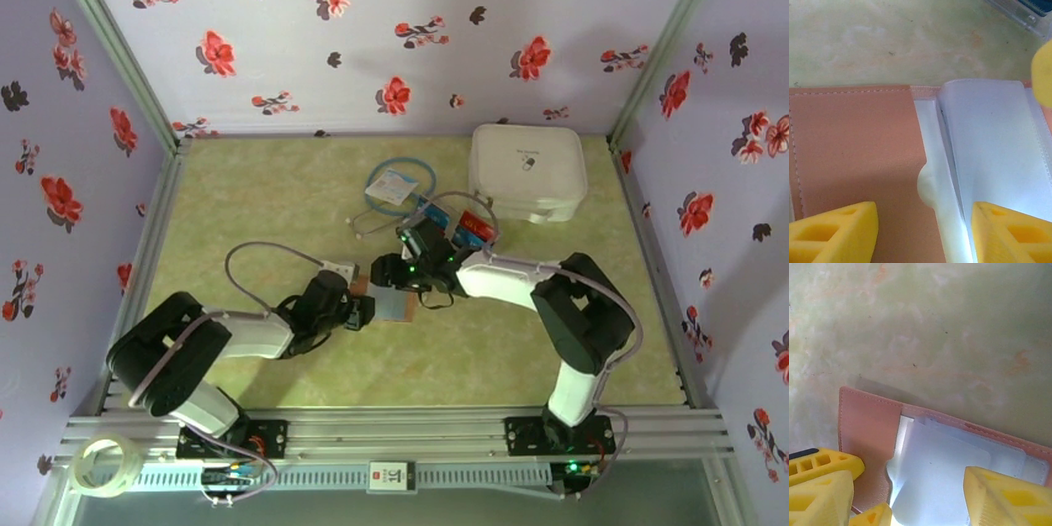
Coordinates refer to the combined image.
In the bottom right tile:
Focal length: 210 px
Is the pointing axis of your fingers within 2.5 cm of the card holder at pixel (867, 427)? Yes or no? No.
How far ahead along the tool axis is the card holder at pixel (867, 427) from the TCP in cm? Approx. 7.2 cm.
